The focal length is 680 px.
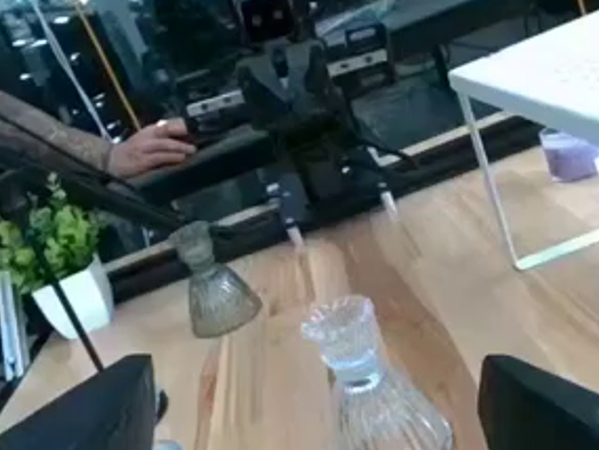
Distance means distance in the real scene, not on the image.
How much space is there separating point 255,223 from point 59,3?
8.469 ft

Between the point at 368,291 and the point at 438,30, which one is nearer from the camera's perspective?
the point at 368,291

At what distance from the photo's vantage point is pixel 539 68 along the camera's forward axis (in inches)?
15.37

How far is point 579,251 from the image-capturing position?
50.7 centimetres

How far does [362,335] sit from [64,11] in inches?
118.94

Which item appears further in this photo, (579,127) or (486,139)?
(486,139)

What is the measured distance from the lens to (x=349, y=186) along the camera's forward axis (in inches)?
30.47

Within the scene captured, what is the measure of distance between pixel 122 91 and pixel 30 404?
2643 millimetres

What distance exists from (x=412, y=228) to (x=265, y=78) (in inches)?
8.45

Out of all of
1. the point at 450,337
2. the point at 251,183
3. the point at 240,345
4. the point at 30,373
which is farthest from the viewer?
the point at 251,183

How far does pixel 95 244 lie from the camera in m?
0.750

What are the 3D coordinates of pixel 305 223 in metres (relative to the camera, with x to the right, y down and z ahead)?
(0.006, 0.000, 0.758)

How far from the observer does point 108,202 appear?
75.4 cm

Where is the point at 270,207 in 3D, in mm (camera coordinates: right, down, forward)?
(-37, -21, 846)

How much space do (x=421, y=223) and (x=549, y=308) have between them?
0.227 metres

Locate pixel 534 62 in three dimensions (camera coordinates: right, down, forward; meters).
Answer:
(0.137, -0.094, 0.410)

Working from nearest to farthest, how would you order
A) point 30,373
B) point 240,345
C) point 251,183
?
point 240,345, point 30,373, point 251,183

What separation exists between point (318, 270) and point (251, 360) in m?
0.147

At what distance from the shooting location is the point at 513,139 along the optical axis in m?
0.765

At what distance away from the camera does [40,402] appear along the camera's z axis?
2.087 ft

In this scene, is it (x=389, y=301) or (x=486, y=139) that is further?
(x=486, y=139)

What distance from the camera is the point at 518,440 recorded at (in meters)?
0.093

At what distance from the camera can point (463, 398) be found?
39.9 cm
